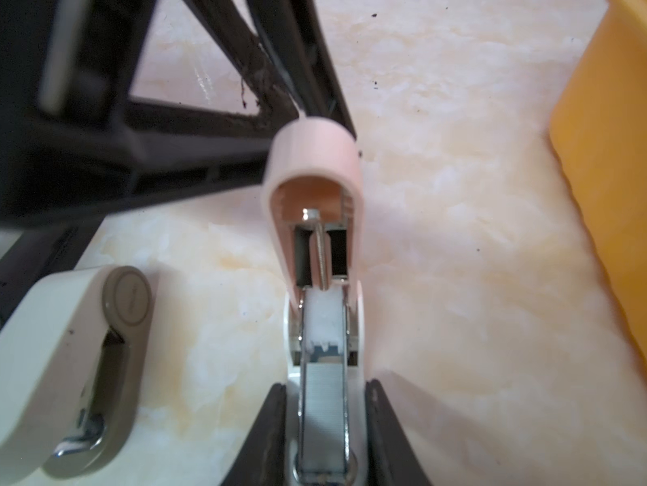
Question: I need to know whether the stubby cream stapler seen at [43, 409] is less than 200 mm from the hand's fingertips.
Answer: Yes.

